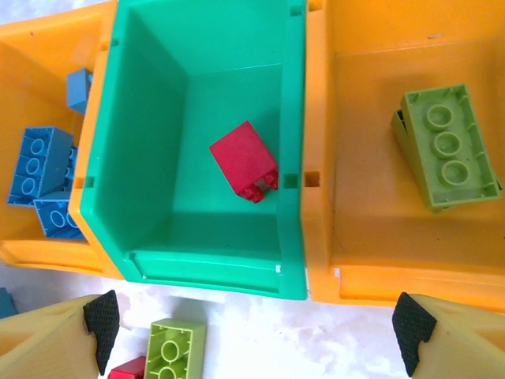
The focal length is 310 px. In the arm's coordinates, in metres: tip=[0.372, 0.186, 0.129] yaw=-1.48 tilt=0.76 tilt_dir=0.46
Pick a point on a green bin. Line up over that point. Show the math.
Green bin: pixel (198, 272)
Where the gripper would land: (300, 293)
Offset right in the picture ≈ -0.061 m
Offset up in the picture ≈ 0.011 m
Picture right, in the arm's axes = (cos(yaw), sin(yaw)) = (cos(-1.48), sin(-1.48)) = (0.091, -0.996)
Picture up, in the arm's axes = (-sin(yaw), cos(yaw)) = (0.996, 0.091)
Move = offset right * picture right + offset up * picture up = -0.061 * (0.091, -0.996) + 0.011 * (0.996, 0.091) = (0.005, 0.062) m
Goal = tip + move = (0.372, 0.186) + (0.005, 0.062) = (0.377, 0.248) m
Length of the move = sqrt(0.005^2 + 0.062^2) = 0.062 m
Lined up before the move (within 0.02 m)? 0.062 >= 0.02, so no
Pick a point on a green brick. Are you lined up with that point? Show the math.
Green brick: pixel (175, 350)
Where the gripper would land: (300, 293)
Offset right in the picture ≈ -0.089 m
Offset up in the picture ≈ -0.040 m
Picture right, in the arm's axes = (cos(yaw), sin(yaw)) = (cos(-1.48), sin(-1.48)) = (0.091, -0.996)
Picture up, in the arm's axes = (-sin(yaw), cos(yaw)) = (0.996, 0.091)
Move = offset right * picture right + offset up * picture up = -0.089 * (0.091, -0.996) + (-0.040) * (0.996, 0.091) = (-0.048, 0.085) m
Goal = tip + move = (0.372, 0.186) + (-0.048, 0.085) = (0.324, 0.271) m
Length of the move = sqrt((-0.048)^2 + 0.085^2) = 0.098 m
Lined up (within 0.02 m)? 0.098 >= 0.02, so no
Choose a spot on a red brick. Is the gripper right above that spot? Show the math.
Red brick: pixel (245, 162)
Where the gripper would land: (300, 293)
Offset right in the picture ≈ -0.032 m
Offset up in the picture ≈ 0.078 m
Picture right, in the arm's axes = (cos(yaw), sin(yaw)) = (cos(-1.48), sin(-1.48)) = (0.091, -0.996)
Picture up, in the arm's axes = (-sin(yaw), cos(yaw)) = (0.996, 0.091)
Move = offset right * picture right + offset up * picture up = -0.032 * (0.091, -0.996) + 0.078 * (0.996, 0.091) = (0.075, 0.039) m
Goal = tip + move = (0.372, 0.186) + (0.075, 0.039) = (0.447, 0.225) m
Length of the move = sqrt(0.075^2 + 0.039^2) = 0.085 m
Lined up (within 0.02 m)? 0.085 >= 0.02, so no
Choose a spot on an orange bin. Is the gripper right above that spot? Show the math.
Orange bin: pixel (47, 47)
Where the gripper would land: (300, 293)
Offset right in the picture ≈ -0.184 m
Offset up in the picture ≈ 0.178 m
Picture right, in the arm's axes = (cos(yaw), sin(yaw)) = (cos(-1.48), sin(-1.48)) = (0.091, -0.996)
Picture up, in the arm's axes = (-sin(yaw), cos(yaw)) = (0.996, 0.091)
Move = offset right * picture right + offset up * picture up = -0.184 * (0.091, -0.996) + 0.178 * (0.996, 0.091) = (0.161, 0.199) m
Goal = tip + move = (0.372, 0.186) + (0.161, 0.199) = (0.533, 0.385) m
Length of the move = sqrt(0.161^2 + 0.199^2) = 0.256 m
Lined up (within 0.02 m)? 0.256 >= 0.02, so no
